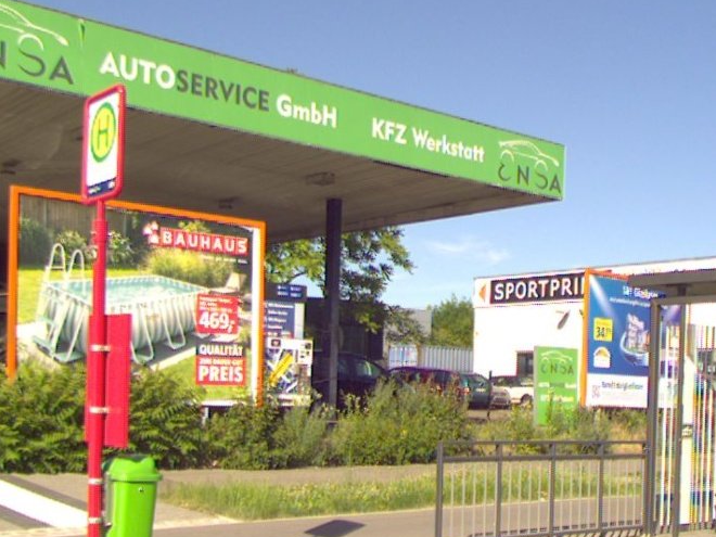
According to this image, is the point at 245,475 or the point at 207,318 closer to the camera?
the point at 245,475

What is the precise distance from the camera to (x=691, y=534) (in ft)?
34.8

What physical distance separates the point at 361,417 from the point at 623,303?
740 cm

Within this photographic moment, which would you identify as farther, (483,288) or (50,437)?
(483,288)

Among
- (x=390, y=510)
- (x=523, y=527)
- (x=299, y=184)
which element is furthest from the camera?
(x=299, y=184)

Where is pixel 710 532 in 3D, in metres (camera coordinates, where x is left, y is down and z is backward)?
(-3.65, 2.61, -10.77)

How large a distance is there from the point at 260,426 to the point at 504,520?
17.2ft

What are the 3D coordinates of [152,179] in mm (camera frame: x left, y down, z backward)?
(4276, -1738, -23196)

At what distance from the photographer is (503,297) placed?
163 ft

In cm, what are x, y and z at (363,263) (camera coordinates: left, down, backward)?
(-36, -21, -5708)

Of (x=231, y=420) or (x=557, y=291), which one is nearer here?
(x=231, y=420)

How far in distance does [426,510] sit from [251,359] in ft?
17.3

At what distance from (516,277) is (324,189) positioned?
27.0m

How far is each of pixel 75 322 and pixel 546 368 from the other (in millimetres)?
9796

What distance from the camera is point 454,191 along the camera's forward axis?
77.5ft

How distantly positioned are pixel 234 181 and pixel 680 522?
1466cm

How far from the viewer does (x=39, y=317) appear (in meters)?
14.4

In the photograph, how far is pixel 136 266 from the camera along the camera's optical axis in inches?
601

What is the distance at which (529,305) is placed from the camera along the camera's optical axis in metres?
48.5

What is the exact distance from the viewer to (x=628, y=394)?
73.0 feet

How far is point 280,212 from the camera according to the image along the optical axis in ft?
87.0

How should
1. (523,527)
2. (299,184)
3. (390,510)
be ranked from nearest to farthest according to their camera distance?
(523,527)
(390,510)
(299,184)

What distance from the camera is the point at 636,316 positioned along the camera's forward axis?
2260 centimetres
